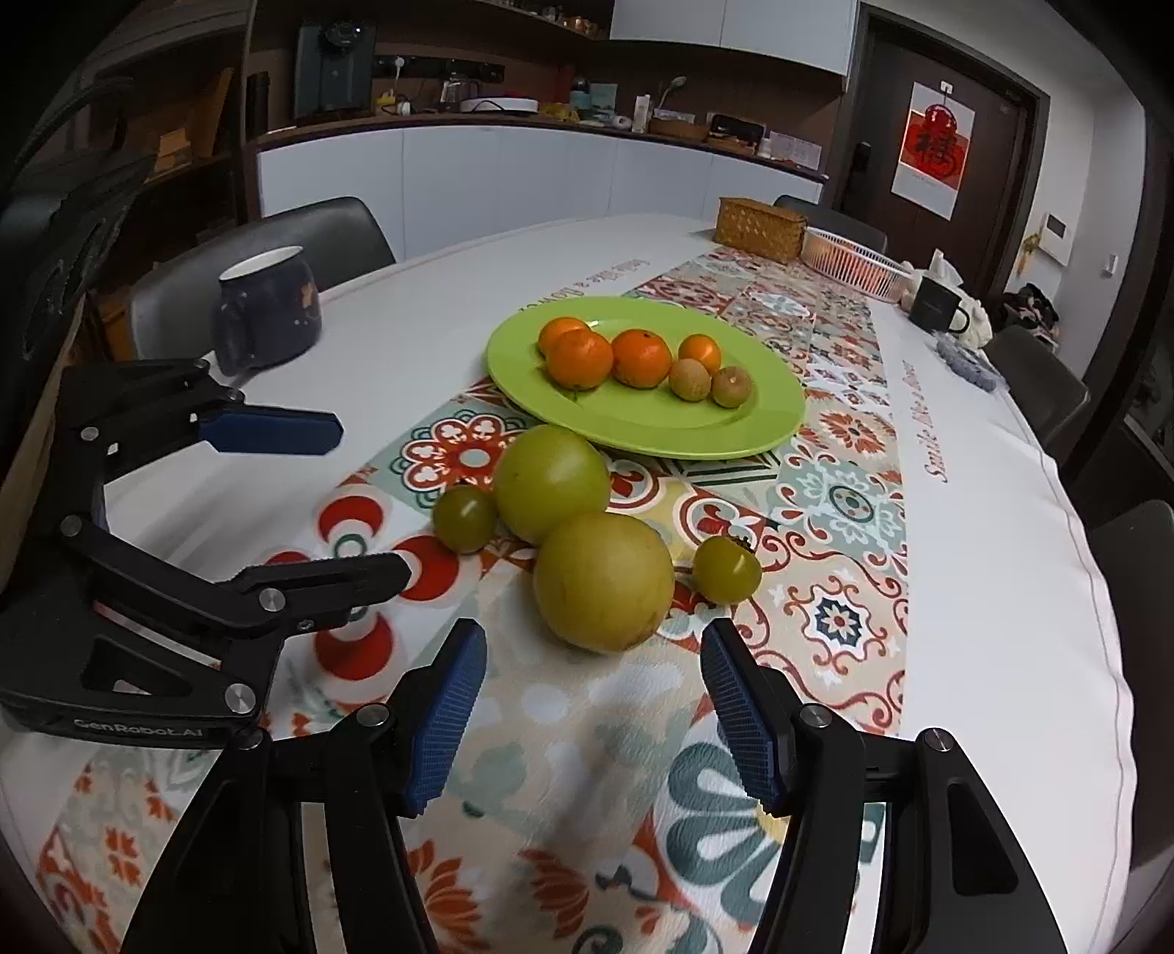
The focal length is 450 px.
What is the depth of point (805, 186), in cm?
132.0
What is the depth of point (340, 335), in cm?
33.1
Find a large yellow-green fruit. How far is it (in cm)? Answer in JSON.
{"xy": [605, 568], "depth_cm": 14.3}
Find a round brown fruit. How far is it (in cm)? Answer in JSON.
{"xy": [690, 382], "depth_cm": 27.2}
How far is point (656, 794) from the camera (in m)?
0.127
